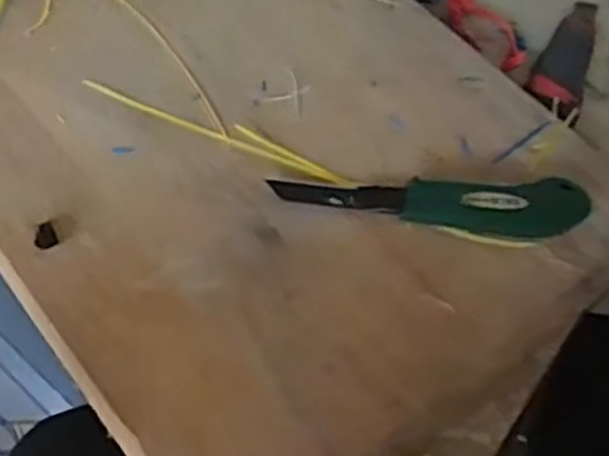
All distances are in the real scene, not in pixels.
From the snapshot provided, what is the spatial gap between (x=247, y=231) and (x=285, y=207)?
2.9cm

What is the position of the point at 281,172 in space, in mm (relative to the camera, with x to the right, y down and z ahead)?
(-16, -36, 535)

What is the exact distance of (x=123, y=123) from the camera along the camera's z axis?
0.517 metres

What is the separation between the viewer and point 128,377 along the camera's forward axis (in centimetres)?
42.2

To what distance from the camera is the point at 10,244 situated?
447mm

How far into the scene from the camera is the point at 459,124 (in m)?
0.604

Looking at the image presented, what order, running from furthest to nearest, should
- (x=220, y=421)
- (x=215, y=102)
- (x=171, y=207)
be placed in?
(x=215, y=102) → (x=171, y=207) → (x=220, y=421)

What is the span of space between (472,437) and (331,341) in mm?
90

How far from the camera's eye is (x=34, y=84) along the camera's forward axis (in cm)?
51.1

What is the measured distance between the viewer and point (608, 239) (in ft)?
1.923

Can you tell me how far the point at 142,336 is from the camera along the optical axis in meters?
0.436

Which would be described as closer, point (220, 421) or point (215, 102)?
point (220, 421)

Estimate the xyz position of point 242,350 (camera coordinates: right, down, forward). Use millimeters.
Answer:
(-35, 65, 454)

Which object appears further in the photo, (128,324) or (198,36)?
(198,36)

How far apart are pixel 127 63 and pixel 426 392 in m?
0.277

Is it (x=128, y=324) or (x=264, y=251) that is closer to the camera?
(x=128, y=324)

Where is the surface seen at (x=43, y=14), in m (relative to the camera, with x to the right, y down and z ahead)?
(-0.181, -0.149, 0.546)

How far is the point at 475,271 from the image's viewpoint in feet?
1.746

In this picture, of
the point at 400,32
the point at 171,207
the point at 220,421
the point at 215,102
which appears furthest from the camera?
the point at 400,32

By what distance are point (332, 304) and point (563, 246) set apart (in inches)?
6.39

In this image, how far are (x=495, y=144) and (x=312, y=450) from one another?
26.7 cm

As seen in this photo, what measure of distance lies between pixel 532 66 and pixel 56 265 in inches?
16.43

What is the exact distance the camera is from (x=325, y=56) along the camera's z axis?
1.975ft
